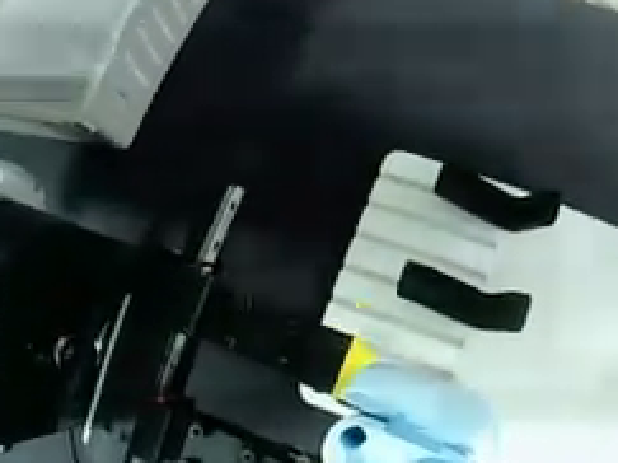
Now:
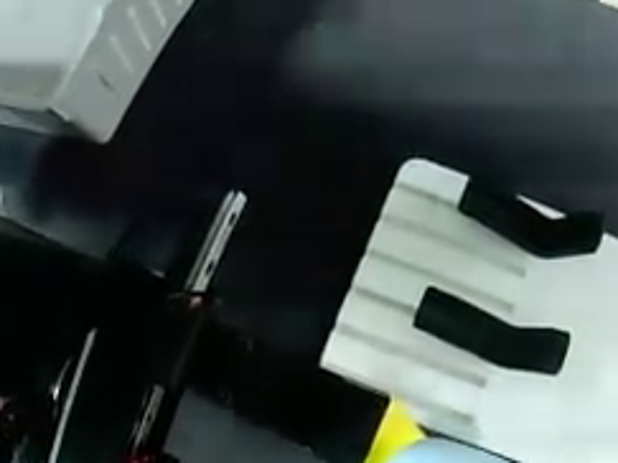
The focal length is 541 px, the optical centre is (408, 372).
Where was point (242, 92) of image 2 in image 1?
[245, 98]
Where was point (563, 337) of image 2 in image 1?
[525, 298]
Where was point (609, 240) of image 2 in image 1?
[567, 213]
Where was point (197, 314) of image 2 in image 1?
[207, 280]
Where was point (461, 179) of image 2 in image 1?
[436, 166]
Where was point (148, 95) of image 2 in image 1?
[162, 103]
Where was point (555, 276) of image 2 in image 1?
[523, 247]
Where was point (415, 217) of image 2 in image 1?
[398, 202]
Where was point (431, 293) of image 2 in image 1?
[410, 266]
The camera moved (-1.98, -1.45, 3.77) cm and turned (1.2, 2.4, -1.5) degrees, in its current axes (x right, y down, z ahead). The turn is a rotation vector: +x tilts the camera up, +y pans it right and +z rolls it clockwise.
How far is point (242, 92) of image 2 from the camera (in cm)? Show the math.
Match in image 1: (245, 98)
Lens distortion: too large to triangulate
Estimated depth ≈ 27.8 cm
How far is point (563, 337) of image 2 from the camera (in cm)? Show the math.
Match in image 1: (525, 298)
Lens distortion: small
Without the rotation = (525, 298) rotated by (-1.2, -2.4, 1.5) degrees = (503, 313)
Shift in x = 503 − 563 = -60 px
Pixels from centre = 503 − 408 = 95 px
Depth = (focal length × move right − pixels from centre × move ahead) / shift = (541 × (-1.98) − 95 × 3.77) / (-60) = (-1071.18 − 358.15) / (-60) = -1429.33 / (-60) = 23.8 cm
